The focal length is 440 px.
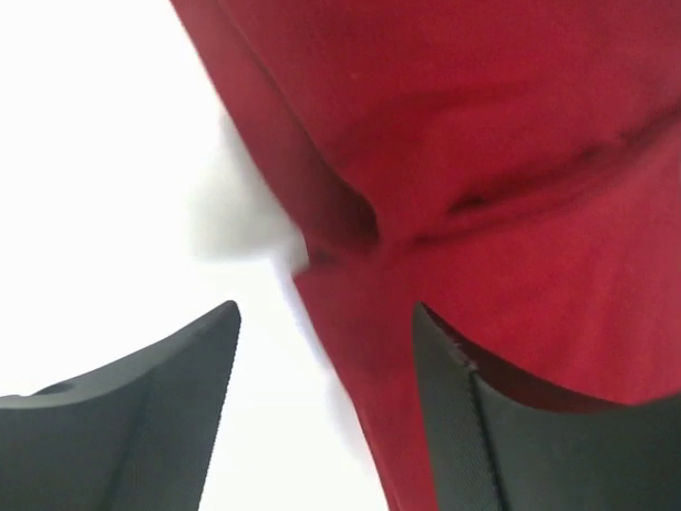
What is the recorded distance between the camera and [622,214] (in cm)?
21.3

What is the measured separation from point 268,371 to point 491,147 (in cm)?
13.4

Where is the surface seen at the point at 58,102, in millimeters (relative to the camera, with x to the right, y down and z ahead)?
(-93, -50, 141)

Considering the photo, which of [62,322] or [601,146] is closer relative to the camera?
[62,322]

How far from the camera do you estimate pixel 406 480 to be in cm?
22.4

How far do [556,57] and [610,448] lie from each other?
0.179 metres

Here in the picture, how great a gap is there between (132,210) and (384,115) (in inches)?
3.90

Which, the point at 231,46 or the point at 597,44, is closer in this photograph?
the point at 231,46

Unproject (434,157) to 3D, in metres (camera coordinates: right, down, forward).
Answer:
(0.036, -0.038, 0.169)

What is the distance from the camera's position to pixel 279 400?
0.649 ft

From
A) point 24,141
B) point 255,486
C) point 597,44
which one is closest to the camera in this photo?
point 24,141

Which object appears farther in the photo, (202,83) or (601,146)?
(601,146)

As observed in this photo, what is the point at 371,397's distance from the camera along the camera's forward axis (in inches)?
8.05

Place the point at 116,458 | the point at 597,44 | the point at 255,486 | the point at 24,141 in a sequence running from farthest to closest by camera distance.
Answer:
the point at 255,486 > the point at 597,44 > the point at 24,141 > the point at 116,458

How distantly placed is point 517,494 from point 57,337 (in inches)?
6.52

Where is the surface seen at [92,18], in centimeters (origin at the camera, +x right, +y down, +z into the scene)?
(-7.9, -7.6, 13.8)

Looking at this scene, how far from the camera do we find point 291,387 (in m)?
0.198

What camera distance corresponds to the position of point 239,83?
0.502 feet

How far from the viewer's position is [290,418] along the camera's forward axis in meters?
0.202

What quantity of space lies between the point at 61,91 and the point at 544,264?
20.6 centimetres

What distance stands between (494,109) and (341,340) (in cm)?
11.6

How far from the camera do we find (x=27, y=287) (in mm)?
154

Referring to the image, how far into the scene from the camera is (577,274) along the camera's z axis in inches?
8.41
